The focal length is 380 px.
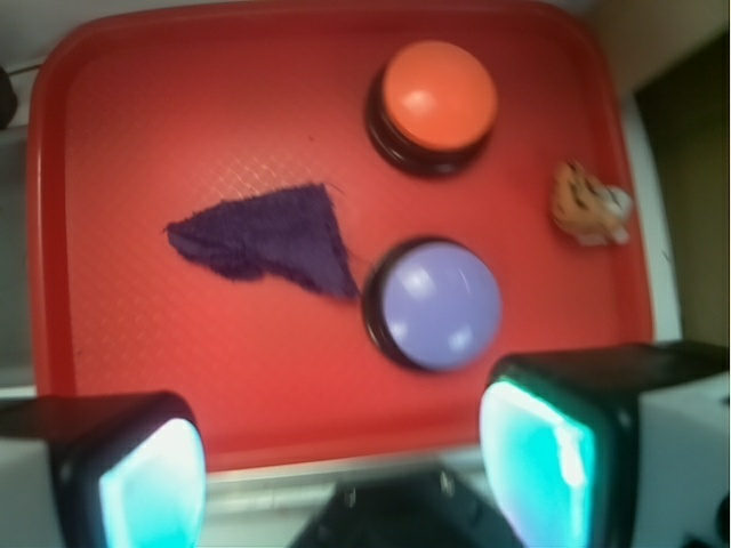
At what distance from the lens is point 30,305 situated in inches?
8.70

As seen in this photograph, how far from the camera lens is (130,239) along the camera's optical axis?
0.238 meters

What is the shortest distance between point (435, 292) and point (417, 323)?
0.021 metres

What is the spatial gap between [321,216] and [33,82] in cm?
22.9

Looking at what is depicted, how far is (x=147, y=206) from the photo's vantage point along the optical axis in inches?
9.44

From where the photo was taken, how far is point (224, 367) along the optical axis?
237mm

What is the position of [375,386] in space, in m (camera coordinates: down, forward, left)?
(0.070, 0.245, -0.018)

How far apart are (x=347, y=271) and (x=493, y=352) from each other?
0.373 ft

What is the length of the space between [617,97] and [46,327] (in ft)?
1.414

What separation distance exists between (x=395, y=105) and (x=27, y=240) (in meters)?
0.246

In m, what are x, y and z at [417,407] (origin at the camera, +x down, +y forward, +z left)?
(0.084, 0.246, -0.046)

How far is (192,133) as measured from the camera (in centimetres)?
24.5

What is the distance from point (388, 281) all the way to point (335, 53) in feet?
0.547

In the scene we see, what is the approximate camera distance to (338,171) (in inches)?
9.90

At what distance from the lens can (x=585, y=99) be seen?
0.898 feet

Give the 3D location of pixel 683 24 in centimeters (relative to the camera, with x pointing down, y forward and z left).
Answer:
(-16.1, 20.1, -21.2)

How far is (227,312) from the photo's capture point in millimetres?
240

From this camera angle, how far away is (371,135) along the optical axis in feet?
0.823
